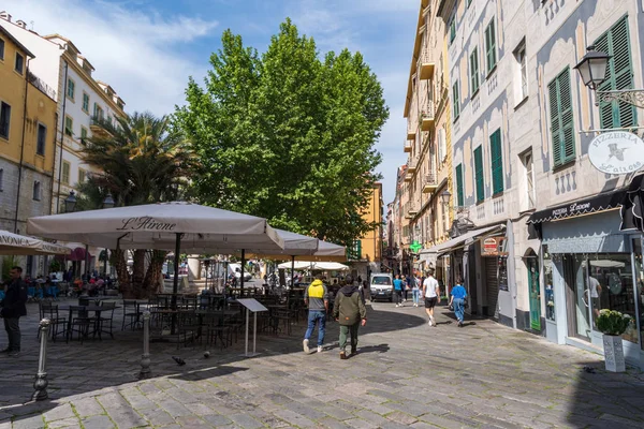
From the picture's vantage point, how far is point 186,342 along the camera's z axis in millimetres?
10016

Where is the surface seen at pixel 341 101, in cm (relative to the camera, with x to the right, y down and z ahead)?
(100, -573, 2431)

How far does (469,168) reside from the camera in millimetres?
17750

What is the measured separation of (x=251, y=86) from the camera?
2330 cm

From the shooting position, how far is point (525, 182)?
12.9 m

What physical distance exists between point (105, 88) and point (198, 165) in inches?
978

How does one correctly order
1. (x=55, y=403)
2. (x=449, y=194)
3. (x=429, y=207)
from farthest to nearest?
(x=429, y=207) → (x=449, y=194) → (x=55, y=403)

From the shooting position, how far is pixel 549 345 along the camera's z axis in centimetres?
1058

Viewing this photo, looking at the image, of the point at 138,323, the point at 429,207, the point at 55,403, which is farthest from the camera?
the point at 429,207

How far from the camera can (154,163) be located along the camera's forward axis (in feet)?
75.3

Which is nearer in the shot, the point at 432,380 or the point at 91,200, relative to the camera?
the point at 432,380

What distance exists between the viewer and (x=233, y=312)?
9.52 m

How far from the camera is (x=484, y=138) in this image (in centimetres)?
1586

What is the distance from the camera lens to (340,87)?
26.0m

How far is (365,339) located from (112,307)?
588 centimetres

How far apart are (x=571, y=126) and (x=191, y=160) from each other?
1774 cm

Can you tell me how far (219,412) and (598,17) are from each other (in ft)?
29.5

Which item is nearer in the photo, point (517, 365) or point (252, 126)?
point (517, 365)

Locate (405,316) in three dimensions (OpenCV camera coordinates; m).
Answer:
(3.18, 3.92, 18.36)

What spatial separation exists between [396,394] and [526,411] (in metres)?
1.58

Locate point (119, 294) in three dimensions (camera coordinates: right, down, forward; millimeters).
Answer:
(-11424, 4515, 27141)

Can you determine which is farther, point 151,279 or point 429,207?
point 429,207

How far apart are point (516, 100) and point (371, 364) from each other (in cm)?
871
